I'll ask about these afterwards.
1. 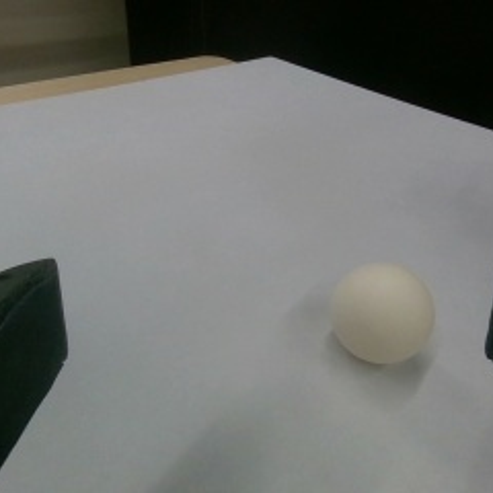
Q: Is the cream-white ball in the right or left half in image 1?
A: Right
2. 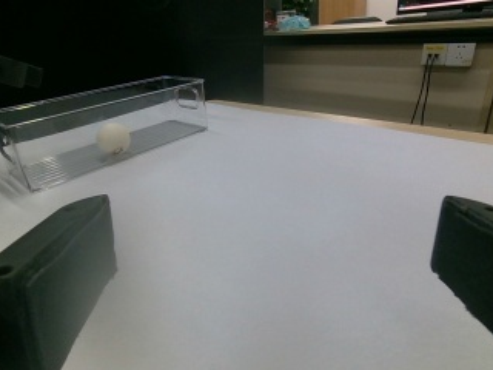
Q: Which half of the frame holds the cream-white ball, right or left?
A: Left
